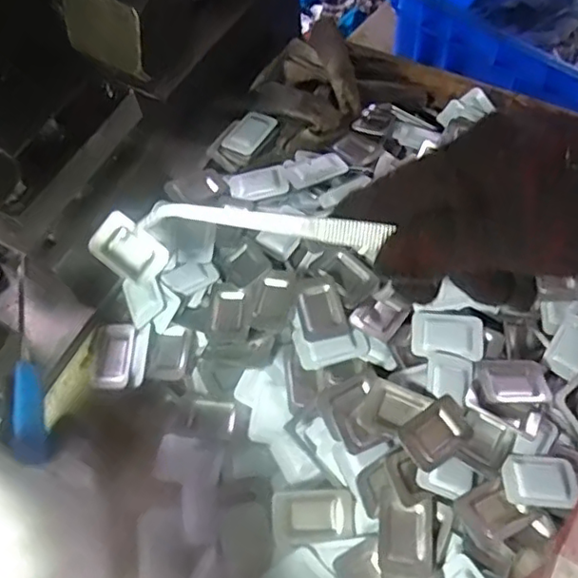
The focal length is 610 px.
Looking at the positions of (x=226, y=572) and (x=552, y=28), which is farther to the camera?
(x=552, y=28)

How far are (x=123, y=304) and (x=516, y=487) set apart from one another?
0.25 metres

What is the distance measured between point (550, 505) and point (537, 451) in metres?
0.03

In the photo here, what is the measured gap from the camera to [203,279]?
383mm

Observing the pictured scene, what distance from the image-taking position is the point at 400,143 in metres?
0.44

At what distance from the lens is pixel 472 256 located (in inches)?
11.15

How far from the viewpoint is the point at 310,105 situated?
0.41 meters

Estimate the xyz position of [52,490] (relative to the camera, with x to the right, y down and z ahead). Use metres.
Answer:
(-0.096, 0.082, 0.248)

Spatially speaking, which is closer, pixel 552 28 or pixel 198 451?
pixel 198 451

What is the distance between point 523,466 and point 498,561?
1.91 inches

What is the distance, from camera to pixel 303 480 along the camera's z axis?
1.056 ft

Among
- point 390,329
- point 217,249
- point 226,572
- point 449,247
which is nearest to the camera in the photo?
point 449,247

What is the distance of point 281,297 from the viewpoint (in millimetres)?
364

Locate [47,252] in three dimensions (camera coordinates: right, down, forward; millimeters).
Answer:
(-143, -22, 356)

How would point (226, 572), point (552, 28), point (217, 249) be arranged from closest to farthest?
point (226, 572) < point (217, 249) < point (552, 28)

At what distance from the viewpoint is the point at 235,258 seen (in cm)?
39.2

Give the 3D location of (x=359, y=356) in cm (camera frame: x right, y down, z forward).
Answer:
(4.0, 3.8, 34.9)

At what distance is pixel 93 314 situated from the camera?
0.38m

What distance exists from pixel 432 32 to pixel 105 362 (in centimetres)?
47.9

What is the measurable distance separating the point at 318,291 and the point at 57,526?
0.19m

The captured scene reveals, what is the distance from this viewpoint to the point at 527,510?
12.22 inches

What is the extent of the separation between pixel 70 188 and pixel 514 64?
0.44 m

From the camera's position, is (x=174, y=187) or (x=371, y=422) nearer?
(x=371, y=422)
